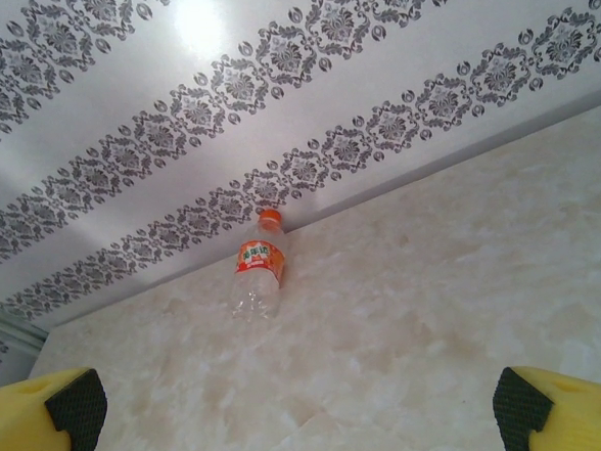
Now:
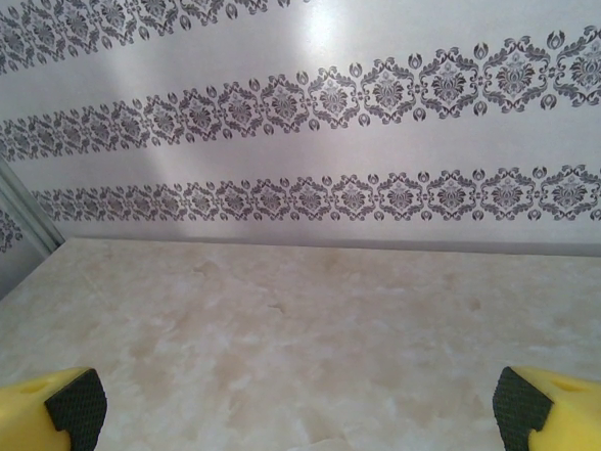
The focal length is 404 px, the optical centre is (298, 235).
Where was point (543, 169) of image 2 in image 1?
[409, 92]
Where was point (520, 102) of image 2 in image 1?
[355, 44]
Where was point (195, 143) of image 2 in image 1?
[106, 202]
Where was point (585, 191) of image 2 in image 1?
[455, 95]
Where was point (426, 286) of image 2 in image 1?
[359, 241]
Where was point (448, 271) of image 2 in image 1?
[373, 218]
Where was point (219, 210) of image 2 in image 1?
[161, 249]
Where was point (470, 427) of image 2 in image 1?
[424, 355]
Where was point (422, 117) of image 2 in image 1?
[281, 94]
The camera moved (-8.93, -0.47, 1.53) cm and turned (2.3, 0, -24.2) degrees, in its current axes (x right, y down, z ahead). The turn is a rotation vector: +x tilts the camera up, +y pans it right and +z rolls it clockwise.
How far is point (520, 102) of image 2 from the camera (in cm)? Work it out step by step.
Same point in image 1: (355, 44)
Lens distortion: small
Corrected for the turn = (355, 44) rotated by (-2.3, 0, 24.2) degrees = (423, 102)
Shift in x = 423 - 520 = -97 px
Pixels from centre = 423 - 298 = 125 px
Depth = (focal length * move right - pixels from centre * move ahead) / shift = (404 * (-8.93) - 125 * 1.53) / (-97) = (-3607.72 - 191.25) / (-97) = -3798.97 / (-97) = 39.2 cm
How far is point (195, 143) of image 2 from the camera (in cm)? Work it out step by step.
Same point in image 1: (106, 202)
Lens distortion: small
Corrected for the turn = (106, 202) rotated by (-2.3, 0, 24.2) degrees = (134, 143)
Shift in x = 134 - 195 = -61 px
Pixels from centre = 134 - 298 = -164 px
Depth = (focal length * move right - pixels from centre * move ahead) / shift = (404 * (-8.93) - (-164) * 1.53) / (-61) = (-3607.72 - (-250.92)) / (-61) = -3356.8 / (-61) = 55.0 cm
